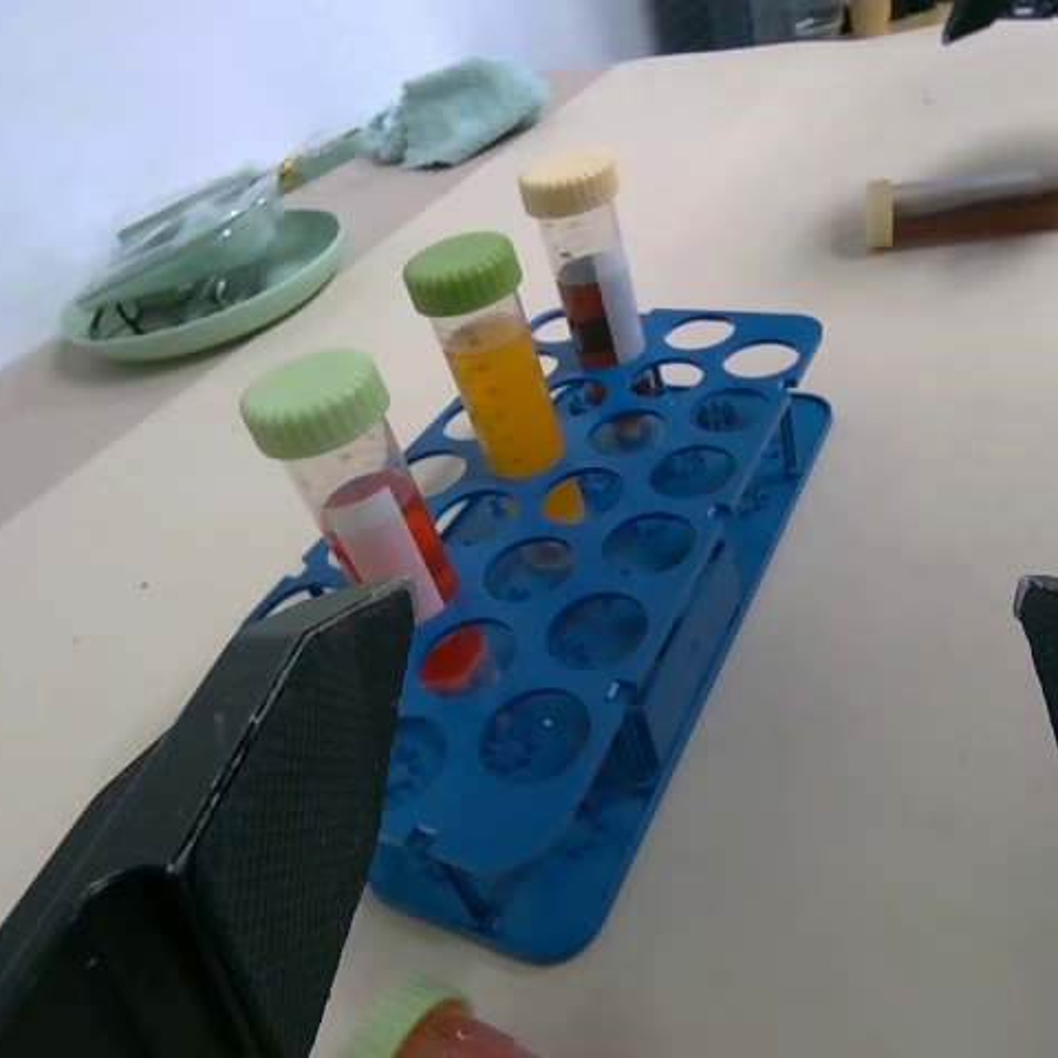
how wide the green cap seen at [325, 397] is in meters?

0.032

